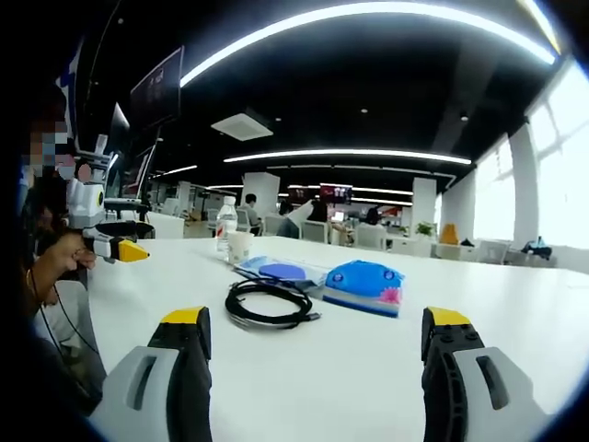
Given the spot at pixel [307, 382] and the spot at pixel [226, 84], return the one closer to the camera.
spot at pixel [307, 382]
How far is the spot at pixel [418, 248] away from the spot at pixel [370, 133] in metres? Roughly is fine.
2.5
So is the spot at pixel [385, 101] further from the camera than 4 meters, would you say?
nope
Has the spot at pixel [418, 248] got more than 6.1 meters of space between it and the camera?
nope
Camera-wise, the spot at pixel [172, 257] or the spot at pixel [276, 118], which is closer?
spot at pixel [172, 257]
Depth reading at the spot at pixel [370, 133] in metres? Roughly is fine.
3.7
